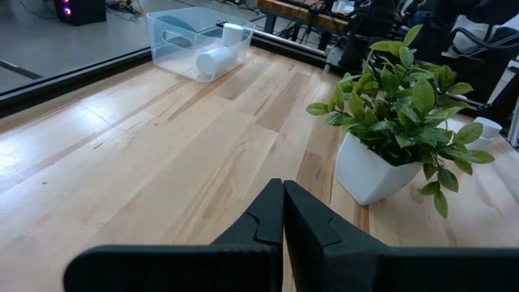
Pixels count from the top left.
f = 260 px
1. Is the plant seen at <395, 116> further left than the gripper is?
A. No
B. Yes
A.
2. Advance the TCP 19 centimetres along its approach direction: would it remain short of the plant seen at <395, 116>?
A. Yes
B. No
B.
